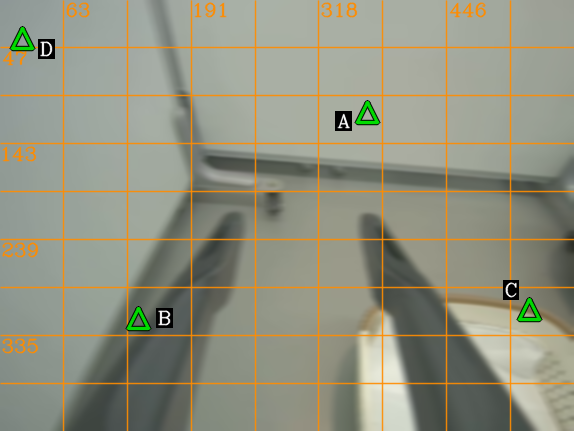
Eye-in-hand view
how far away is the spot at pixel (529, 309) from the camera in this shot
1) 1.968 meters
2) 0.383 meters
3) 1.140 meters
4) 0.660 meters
2
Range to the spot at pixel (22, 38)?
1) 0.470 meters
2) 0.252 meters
2
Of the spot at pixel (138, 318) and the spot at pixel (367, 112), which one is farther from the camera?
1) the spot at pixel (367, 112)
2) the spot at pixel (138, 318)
1
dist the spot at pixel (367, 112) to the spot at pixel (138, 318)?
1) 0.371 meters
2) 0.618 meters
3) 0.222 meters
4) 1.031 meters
2
